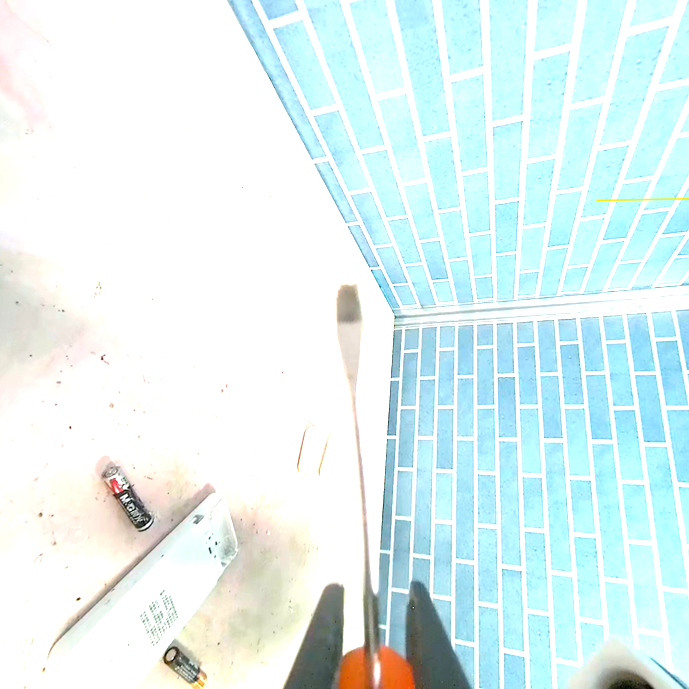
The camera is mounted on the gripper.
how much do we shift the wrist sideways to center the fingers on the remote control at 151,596 left: 13 centimeters
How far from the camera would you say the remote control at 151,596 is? 23 centimeters
